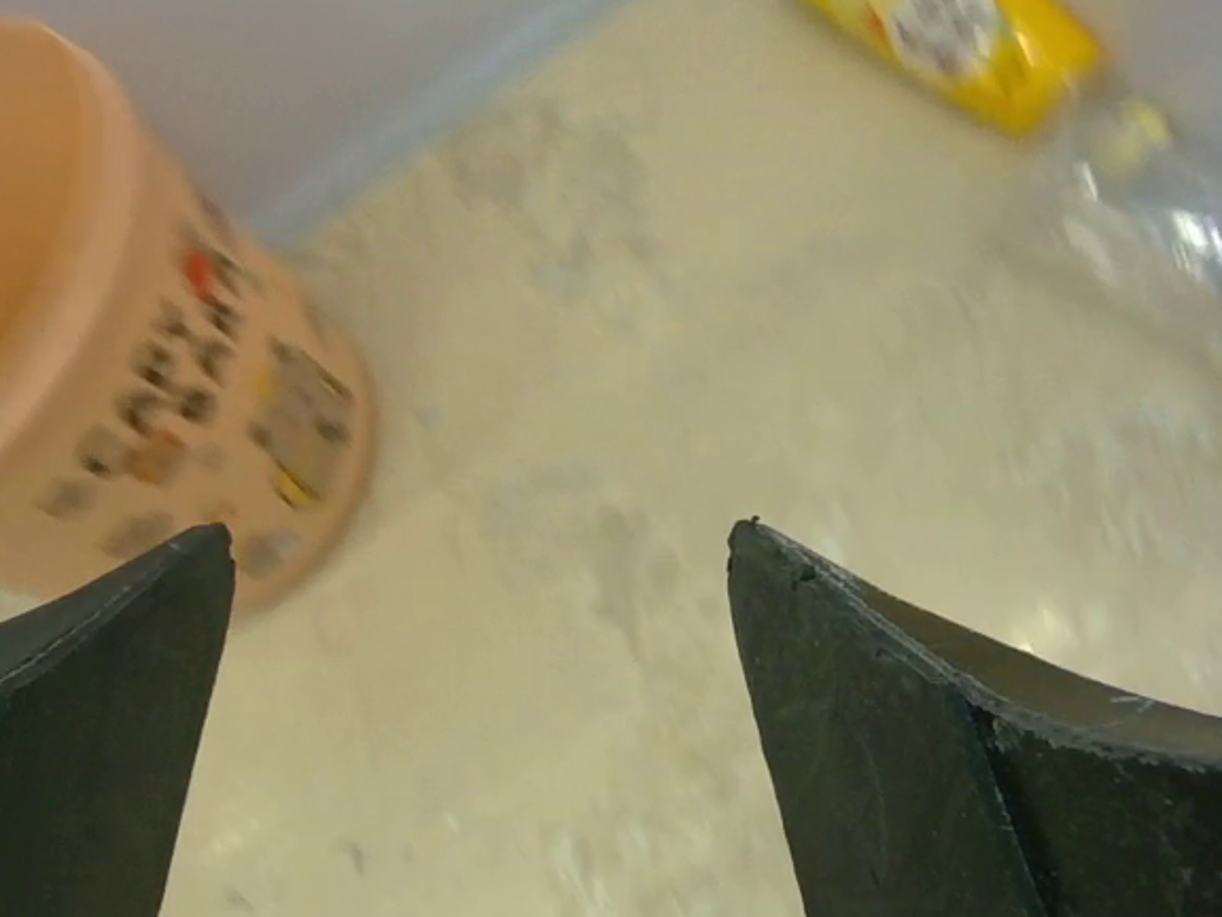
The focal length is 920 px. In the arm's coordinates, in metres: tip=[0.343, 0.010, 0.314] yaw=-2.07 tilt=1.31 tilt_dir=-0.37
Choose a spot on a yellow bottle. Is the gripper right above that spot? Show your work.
Yellow bottle: at (934, 11)
Spot straight below the gripper: (762, 786)
Error right in the picture ≈ 0.138 m
Error up in the picture ≈ 0.338 m
Picture right, in the arm's axes = (cos(yaw), sin(yaw)) = (cos(-2.07), sin(-2.07)) = (-0.479, -0.878)
Picture up, in the arm's axes = (-sin(yaw), cos(yaw)) = (0.878, -0.479)
Move = error right × picture right + error up × picture up = 0.138 × (-0.479, -0.878) + 0.338 × (0.878, -0.479) = (0.231, -0.283) m
Goal = tip + move = (0.343, 0.010) + (0.231, -0.283) = (0.574, -0.273) m
Distance to move = √(0.231² + (-0.283)²) = 0.365 m
Lined up (within 0.02 m)? 0.365 ≥ 0.02, so no
